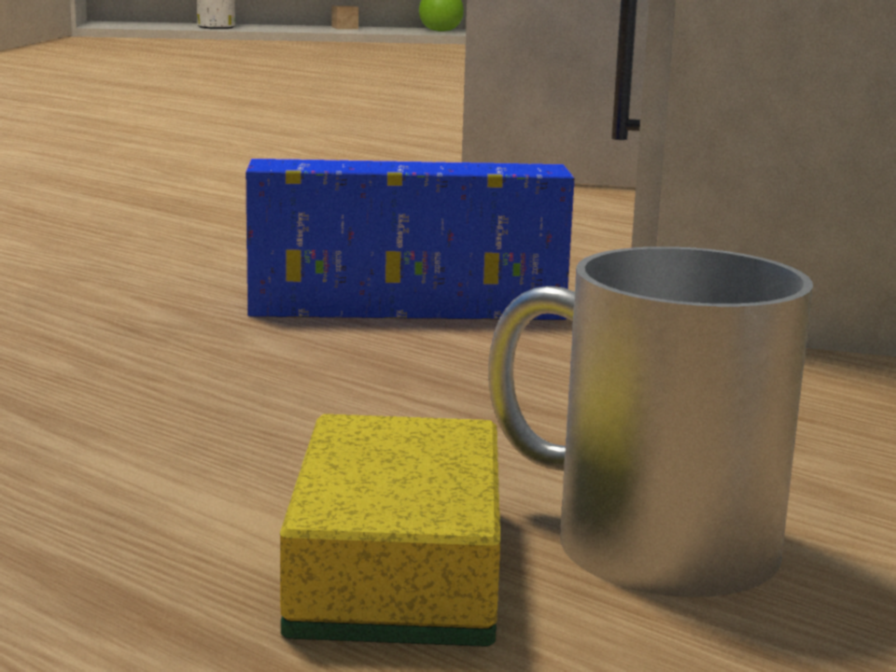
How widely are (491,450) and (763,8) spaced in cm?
33.2

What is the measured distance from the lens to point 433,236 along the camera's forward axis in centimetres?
75.8

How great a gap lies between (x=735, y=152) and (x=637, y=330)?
1.011ft

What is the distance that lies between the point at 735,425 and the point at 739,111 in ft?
1.02

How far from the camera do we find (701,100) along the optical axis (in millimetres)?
719

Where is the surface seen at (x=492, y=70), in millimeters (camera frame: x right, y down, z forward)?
(38, -225, 1152)

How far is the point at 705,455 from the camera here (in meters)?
0.45

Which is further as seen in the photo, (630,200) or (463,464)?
(630,200)

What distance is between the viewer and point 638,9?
1.11 metres

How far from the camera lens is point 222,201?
1.06 meters

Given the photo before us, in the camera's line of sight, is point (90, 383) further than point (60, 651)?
Yes

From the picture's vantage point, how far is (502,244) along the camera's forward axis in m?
0.76

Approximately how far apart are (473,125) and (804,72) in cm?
49.5

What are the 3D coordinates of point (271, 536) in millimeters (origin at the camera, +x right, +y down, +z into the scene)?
(-65, 74, 500)

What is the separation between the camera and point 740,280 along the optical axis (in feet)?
1.65

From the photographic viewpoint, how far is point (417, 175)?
0.75m

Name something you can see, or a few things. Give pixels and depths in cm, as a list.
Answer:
- sponge [394,533]: 41.9 cm

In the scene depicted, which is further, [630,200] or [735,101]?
[630,200]
